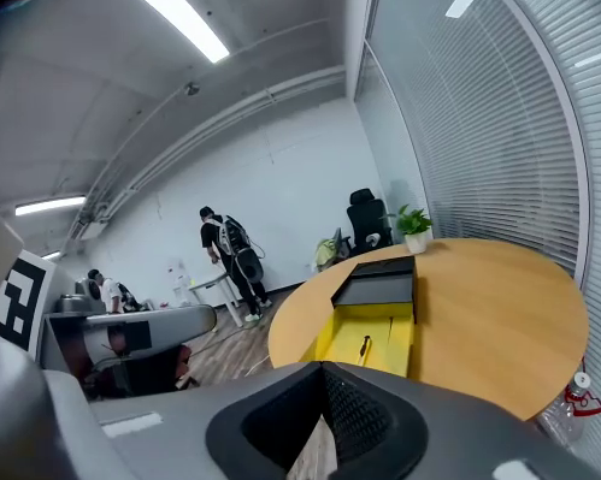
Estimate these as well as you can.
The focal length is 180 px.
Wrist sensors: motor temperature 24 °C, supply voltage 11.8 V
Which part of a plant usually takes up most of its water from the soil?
The roots

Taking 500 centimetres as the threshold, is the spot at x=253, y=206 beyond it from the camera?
No

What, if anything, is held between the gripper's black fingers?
The gripper isn't holding anything.

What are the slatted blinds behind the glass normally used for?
Blocking light and giving privacy

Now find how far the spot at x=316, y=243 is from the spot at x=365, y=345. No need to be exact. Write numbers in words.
Two hundred forty-one centimetres

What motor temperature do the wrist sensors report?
The motor temperature is 24 °C.

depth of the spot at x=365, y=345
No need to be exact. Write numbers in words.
Thirty centimetres

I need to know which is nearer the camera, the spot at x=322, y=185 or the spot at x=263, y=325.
The spot at x=263, y=325

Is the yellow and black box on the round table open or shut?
The box is open.

